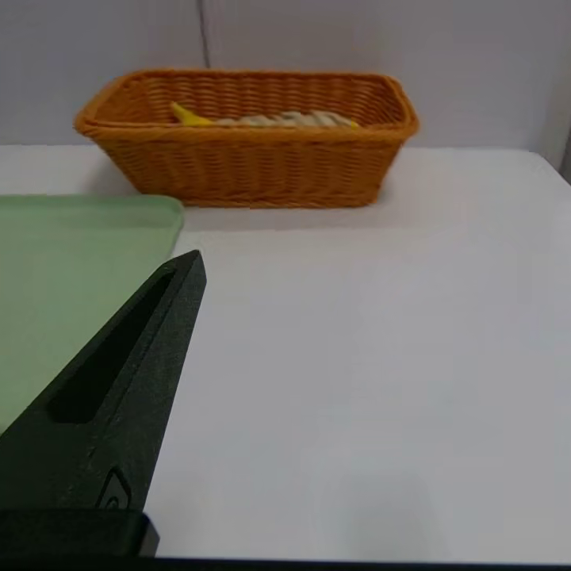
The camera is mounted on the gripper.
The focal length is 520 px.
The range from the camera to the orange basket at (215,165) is 44.7 centimetres.
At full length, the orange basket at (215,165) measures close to 25.4 centimetres.
